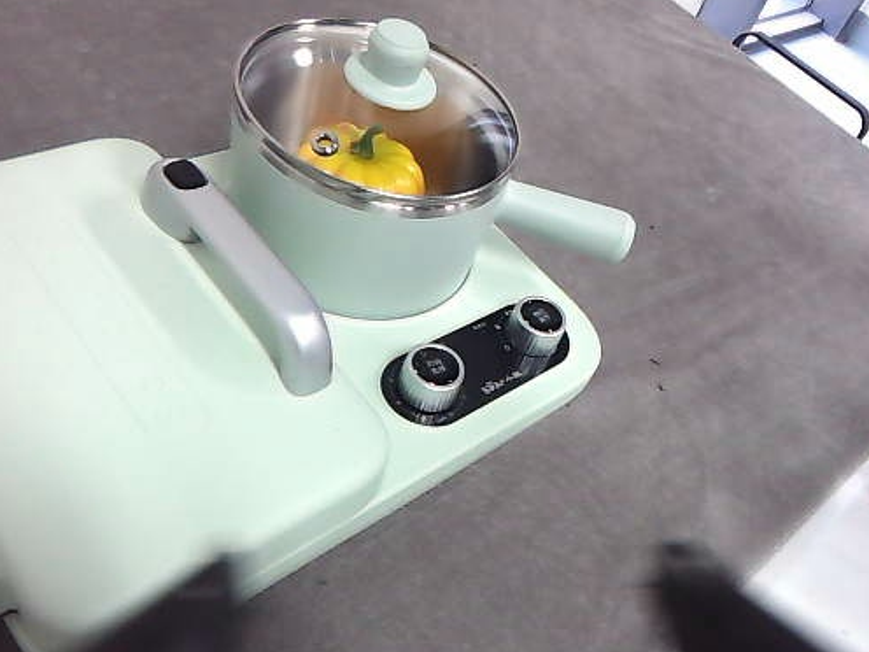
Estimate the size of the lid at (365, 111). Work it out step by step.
True size ≈ 15.7 cm
Edges: (236, 101), (514, 124)
Size in the image = √((514 - 236)² + (124 - 101)²) = 279 px
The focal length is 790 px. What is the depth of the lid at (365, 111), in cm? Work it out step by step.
Depth = focal length × true size / size in the image = 790 × 15.7 / 279 = 44.5 cm
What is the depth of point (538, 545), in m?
0.464
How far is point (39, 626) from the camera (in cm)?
29.5
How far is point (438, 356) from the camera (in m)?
0.434
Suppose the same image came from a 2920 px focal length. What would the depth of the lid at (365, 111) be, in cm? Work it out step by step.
Depth = focal length × true size / size in the image = 2920 × 15.7 / 279 = 164.3 cm
